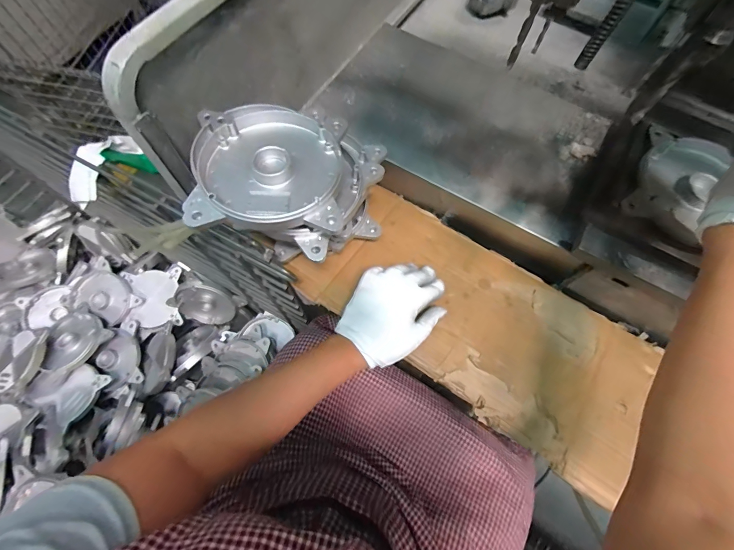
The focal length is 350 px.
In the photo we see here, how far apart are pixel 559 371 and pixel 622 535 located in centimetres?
21.8

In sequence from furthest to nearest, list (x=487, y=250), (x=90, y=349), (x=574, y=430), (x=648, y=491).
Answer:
(x=90, y=349) → (x=487, y=250) → (x=574, y=430) → (x=648, y=491)

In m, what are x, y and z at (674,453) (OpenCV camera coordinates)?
(0.217, 0.126, 0.244)

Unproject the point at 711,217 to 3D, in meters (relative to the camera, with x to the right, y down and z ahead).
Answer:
(0.279, -0.047, 0.280)

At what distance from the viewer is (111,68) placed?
303mm

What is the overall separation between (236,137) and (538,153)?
1.340ft

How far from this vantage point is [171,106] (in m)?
0.387

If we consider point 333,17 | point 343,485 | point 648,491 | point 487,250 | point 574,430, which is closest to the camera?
point 648,491

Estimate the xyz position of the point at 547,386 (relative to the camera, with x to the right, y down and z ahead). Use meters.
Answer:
(0.222, 0.138, 0.425)

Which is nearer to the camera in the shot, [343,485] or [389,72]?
[343,485]

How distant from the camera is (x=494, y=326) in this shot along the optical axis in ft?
1.484

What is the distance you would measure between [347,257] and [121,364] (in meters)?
0.676

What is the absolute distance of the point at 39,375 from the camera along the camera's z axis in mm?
727

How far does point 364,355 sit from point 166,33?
379 millimetres

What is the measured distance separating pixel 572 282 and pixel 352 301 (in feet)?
0.975

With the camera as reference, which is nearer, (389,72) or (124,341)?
(389,72)

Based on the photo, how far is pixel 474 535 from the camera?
1.607 feet

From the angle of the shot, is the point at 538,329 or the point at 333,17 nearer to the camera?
the point at 538,329

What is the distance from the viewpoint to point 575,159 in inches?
19.57

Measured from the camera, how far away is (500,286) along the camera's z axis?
47.6 centimetres

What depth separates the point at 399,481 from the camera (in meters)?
0.533

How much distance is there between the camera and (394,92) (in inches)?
21.06

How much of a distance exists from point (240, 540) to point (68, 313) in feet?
2.782
